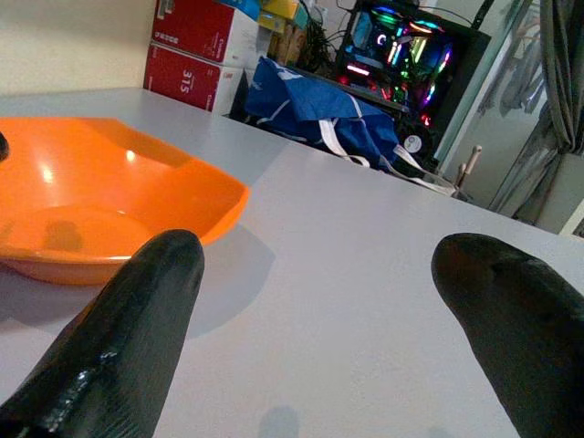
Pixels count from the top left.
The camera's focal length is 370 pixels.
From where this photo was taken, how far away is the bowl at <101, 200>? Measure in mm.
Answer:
287 millimeters
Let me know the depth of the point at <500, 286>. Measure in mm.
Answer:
76 millimeters
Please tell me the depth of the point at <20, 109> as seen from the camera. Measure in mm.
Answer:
431 millimeters
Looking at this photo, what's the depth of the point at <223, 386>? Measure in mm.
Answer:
177 millimeters
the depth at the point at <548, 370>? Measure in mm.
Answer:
66 millimeters
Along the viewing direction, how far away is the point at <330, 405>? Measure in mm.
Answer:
186 millimeters
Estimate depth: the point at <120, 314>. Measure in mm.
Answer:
62 millimeters
